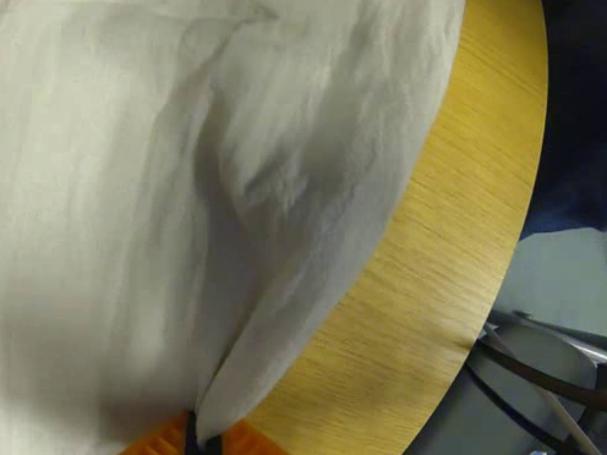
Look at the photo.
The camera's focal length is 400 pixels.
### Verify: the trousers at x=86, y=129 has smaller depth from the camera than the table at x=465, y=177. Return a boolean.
true

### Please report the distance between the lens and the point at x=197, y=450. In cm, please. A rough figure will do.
10 centimetres

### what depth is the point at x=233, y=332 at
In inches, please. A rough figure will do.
5 inches

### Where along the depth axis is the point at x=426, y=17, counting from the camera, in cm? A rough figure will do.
13 centimetres

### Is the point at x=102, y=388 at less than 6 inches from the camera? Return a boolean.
true

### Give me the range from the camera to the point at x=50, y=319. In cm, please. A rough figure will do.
11 centimetres

